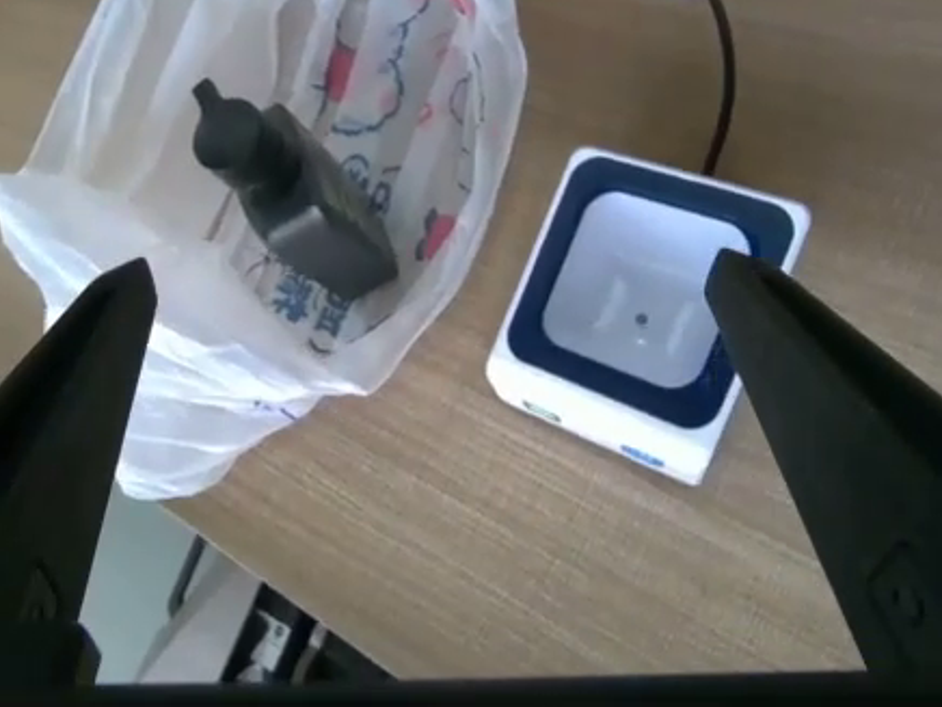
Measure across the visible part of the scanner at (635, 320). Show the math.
Physical span: about 11.7 cm
Opposite edges: (586, 437), (698, 175)
Apparent span = sqrt((698 - 586)^2 + (437 - 175)^2) = 285 px
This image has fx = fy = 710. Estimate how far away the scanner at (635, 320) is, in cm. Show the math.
Distance from the camera = focal length * physical span / apparent span = 710 * 11.7 / 285 = 29.1 cm
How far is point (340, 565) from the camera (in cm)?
35.8
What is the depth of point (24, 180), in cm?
37.1
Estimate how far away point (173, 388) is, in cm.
33.4
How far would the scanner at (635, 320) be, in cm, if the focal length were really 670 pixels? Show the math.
Distance from the camera = focal length * physical span / apparent span = 670 * 11.7 / 285 = 27.5 cm
